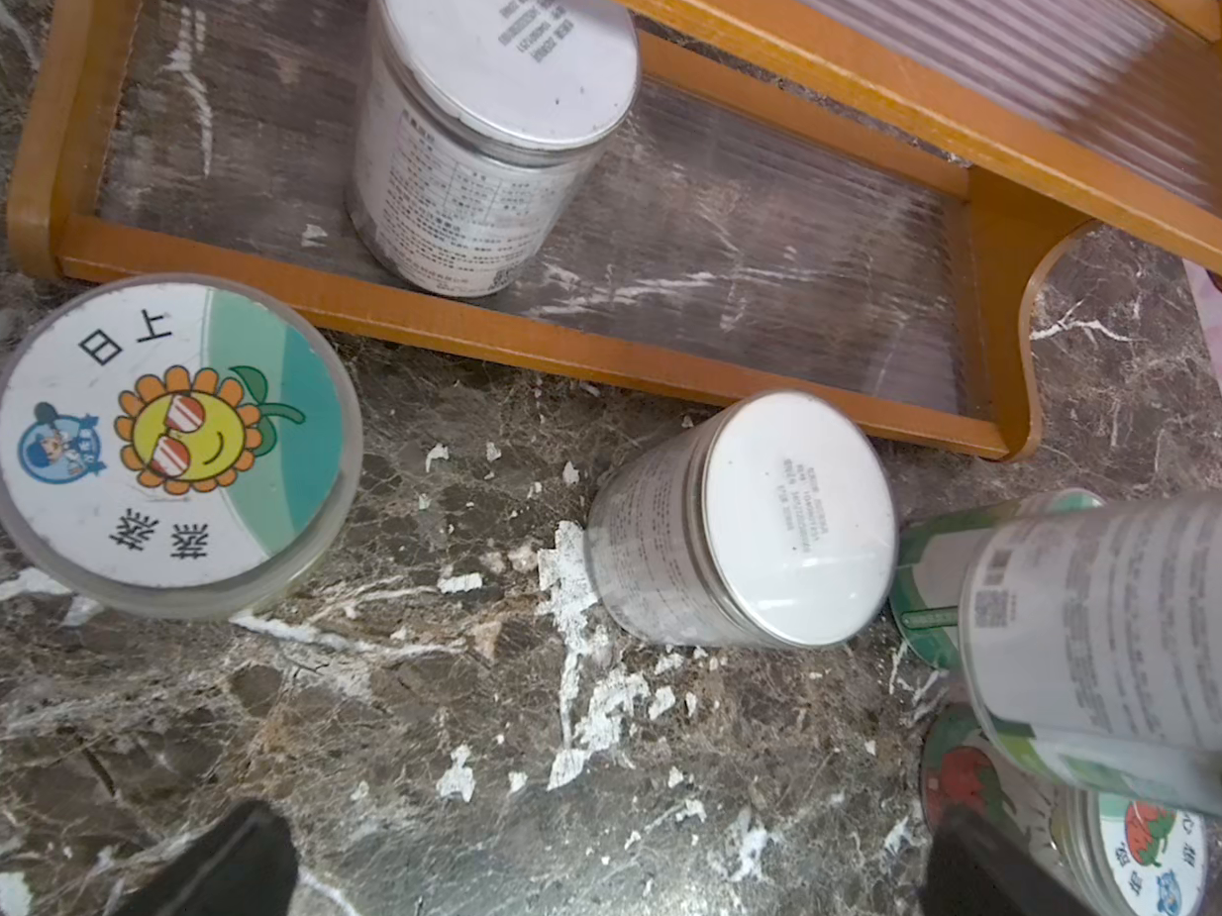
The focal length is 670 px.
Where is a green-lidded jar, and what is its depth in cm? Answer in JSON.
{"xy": [945, 541], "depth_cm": 34.7}
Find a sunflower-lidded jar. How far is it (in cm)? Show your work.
Location: (172, 421)
Endpoints: (172, 276), (172, 616)
Size in pixels = 616 - 276 = 340 px
True size ≈ 8.2 cm
Distance = focal length * true size / size in pixels = 670 * 8.2 / 340 = 16.2 cm
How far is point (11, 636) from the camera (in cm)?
21.2
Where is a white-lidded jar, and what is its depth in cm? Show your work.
Location: (502, 53)
Endpoints: (365, 76), (584, 175)
Size in pixels = sqrt((584 - 365)^2 + (175 - 76)^2) = 240 px
True size ≈ 7.2 cm
Distance = focal length * true size / size in pixels = 670 * 7.2 / 240 = 20.1 cm
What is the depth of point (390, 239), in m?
0.256
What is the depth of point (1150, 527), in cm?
18.4
